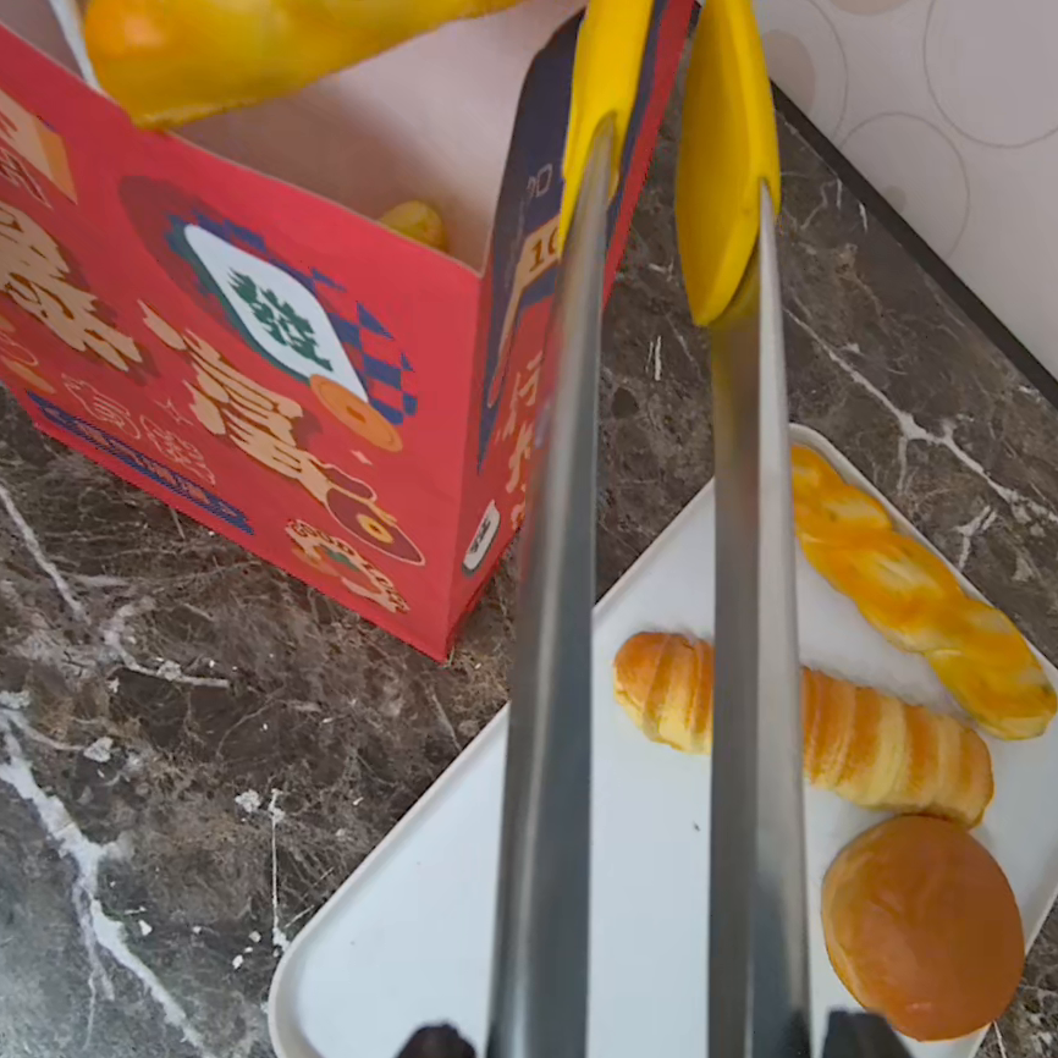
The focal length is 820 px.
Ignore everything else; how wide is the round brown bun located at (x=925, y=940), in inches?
3.6 inches.
